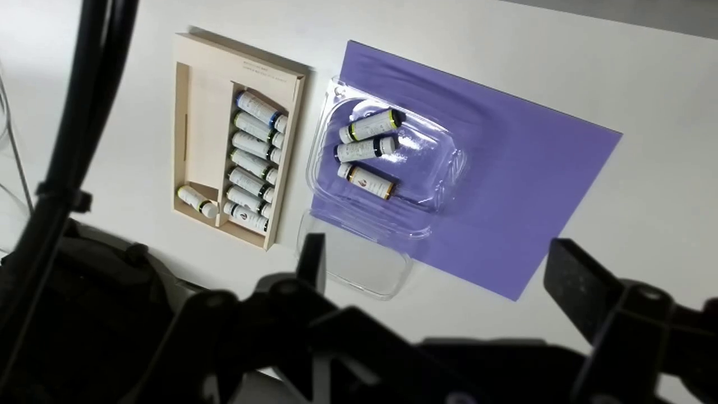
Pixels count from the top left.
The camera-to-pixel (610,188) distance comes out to 19 inches.
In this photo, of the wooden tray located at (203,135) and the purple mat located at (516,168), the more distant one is the wooden tray.
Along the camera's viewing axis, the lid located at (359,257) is 25 inches out.
